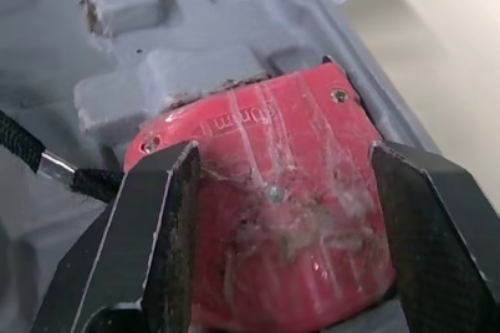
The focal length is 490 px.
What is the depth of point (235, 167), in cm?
10.6
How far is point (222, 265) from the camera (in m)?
0.095
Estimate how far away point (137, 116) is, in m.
0.122
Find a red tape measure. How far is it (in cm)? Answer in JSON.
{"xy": [275, 240], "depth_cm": 9.6}
